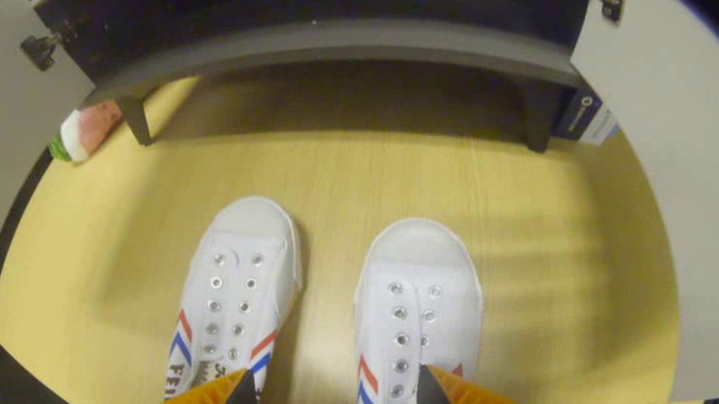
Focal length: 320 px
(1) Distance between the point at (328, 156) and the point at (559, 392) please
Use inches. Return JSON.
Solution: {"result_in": 12.8}
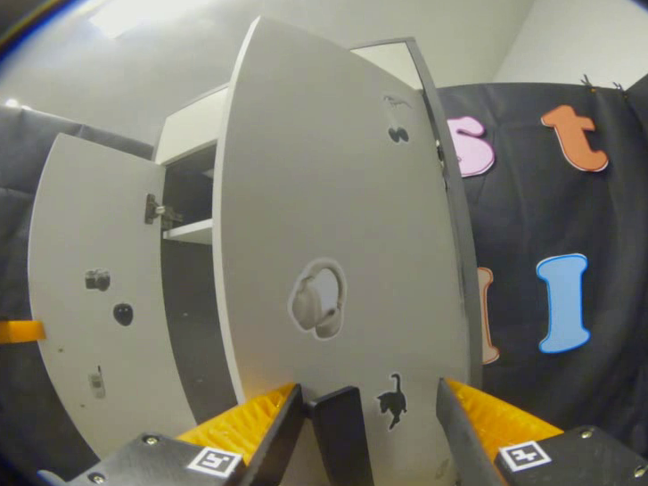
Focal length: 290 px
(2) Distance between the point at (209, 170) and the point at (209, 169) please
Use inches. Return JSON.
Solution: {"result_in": 0.2}
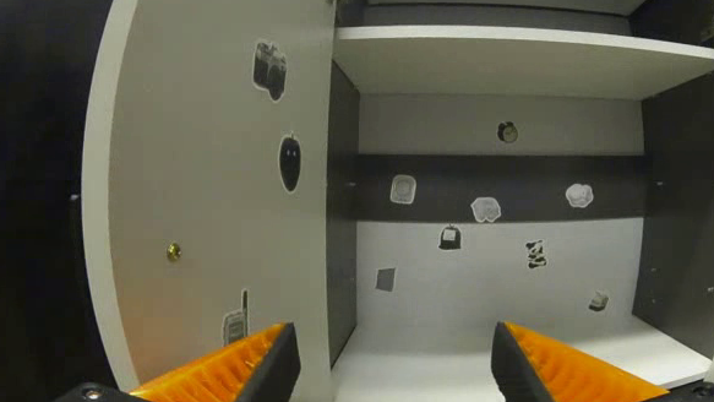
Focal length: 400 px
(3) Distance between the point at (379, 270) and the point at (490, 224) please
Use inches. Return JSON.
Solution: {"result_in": 7.5}
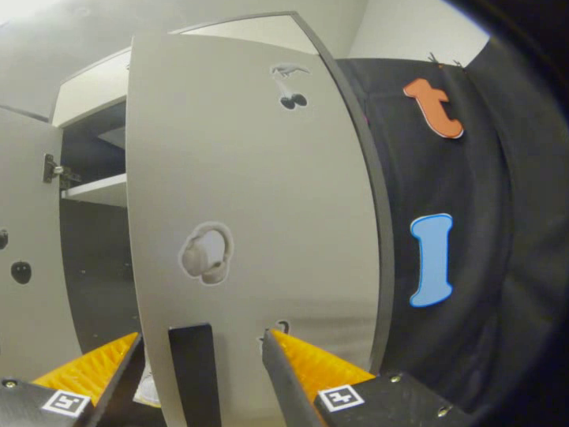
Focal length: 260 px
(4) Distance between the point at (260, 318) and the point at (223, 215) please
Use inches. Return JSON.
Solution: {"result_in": 3.7}
